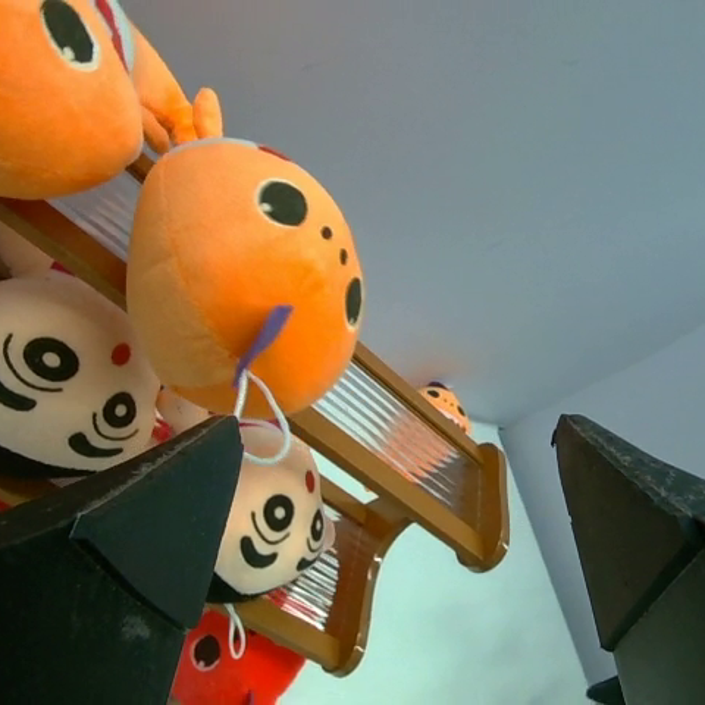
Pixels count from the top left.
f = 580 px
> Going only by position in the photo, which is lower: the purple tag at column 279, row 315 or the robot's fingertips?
The robot's fingertips
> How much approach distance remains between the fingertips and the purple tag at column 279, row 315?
Approximately 6.1 centimetres
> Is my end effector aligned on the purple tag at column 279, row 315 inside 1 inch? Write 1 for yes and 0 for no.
0
